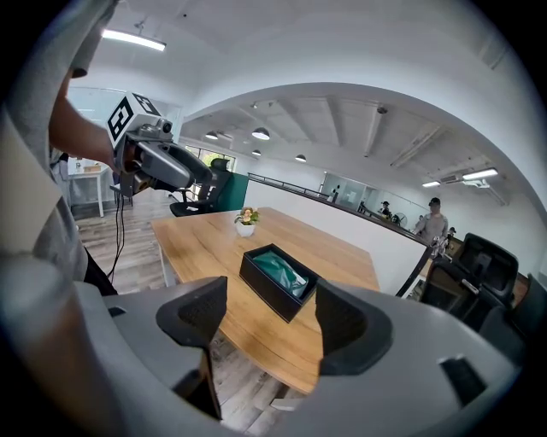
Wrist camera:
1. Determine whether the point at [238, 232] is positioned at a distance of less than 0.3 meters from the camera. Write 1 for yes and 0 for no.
0
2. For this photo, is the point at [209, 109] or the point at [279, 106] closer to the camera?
The point at [209, 109]
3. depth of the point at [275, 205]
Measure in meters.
1.33 meters
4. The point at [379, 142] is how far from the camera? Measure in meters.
3.66 meters
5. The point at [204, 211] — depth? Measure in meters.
1.48 meters
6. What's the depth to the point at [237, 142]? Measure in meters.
5.91 meters
